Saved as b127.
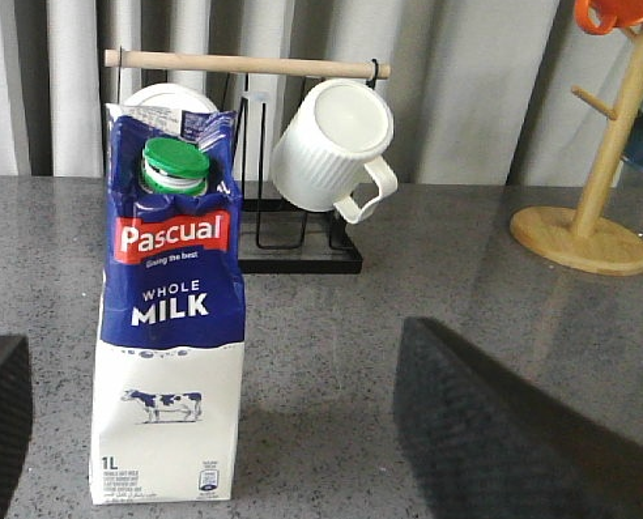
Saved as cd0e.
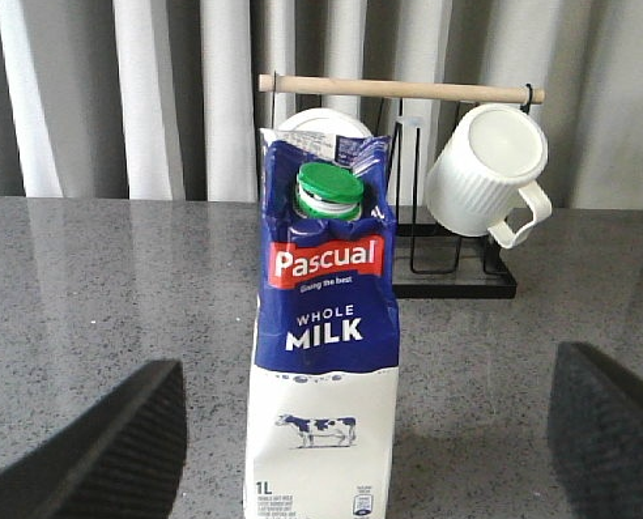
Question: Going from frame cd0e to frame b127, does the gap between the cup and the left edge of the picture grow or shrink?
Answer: shrink

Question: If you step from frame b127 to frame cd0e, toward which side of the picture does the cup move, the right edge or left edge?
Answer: right edge

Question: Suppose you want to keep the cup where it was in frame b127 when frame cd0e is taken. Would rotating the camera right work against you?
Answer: no

